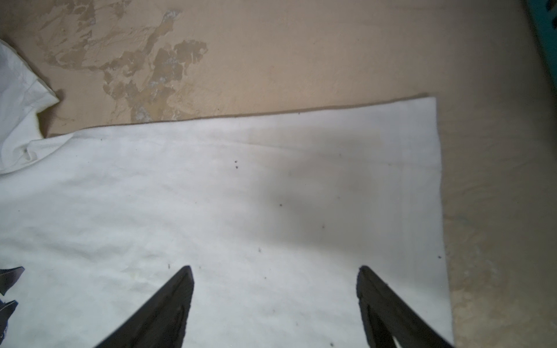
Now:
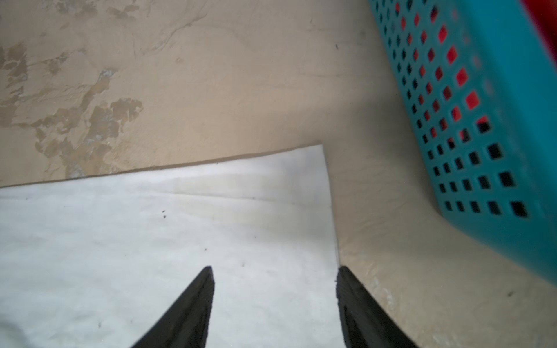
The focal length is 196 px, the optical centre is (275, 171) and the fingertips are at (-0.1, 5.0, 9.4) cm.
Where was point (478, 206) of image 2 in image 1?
out of view
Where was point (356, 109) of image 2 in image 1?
[466, 48]
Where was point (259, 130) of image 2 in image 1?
[340, 74]
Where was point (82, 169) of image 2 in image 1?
[146, 111]
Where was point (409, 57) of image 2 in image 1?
out of view
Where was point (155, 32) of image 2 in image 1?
out of view
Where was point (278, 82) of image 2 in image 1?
[363, 18]
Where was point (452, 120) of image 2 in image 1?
out of view
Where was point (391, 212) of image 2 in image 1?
[506, 173]
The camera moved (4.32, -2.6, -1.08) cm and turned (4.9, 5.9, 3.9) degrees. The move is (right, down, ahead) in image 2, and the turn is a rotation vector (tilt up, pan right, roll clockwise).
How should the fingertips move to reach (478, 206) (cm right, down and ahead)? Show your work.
In image 1: out of view, so can't triangulate
Estimated depth: about 9.8 cm
Right of the camera = (x - centre x) * depth / focal length = (478 - 275) * 9.8 / 196 = 10.2 cm
Down from the camera = (y - centre y) * depth / focal length = (206 - 171) * 9.8 / 196 = 1.8 cm
From the fingertips = (right, down, depth) - fingertips = (10.2, 1.8, 9.8) - (-0.1, 5.0, 9.4) = (10.3, -3.2, 0.4) cm
Between the fingers? no
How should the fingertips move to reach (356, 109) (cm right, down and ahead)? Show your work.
In image 1: (466, 48)
Lens distortion: small
With the camera's turn undone = (466, 48) rotated by (-4.9, -5.9, -3.9) degrees = (416, 69)
Disparity in x = 416 - 356 = 60 px
Pixels from centre = 416 - 275 = 141 px
Depth = (focal length * move right - pixels from centre * move ahead) / disparity = (196 * 4.32 - 141 * (-1.08)) / 60 = (846.72 - (-152.28)) / 60 = 999 / 60 = 16.6 cm
Right of the camera: about 6.9 cm
Down from the camera: about -5.0 cm
From the fingertips = (right, down, depth) - fingertips = (6.9, -5.0, 16.6) - (-0.1, 5.0, 9.4) = (7.0, -10.0, 7.2) cm
Between the fingers? no
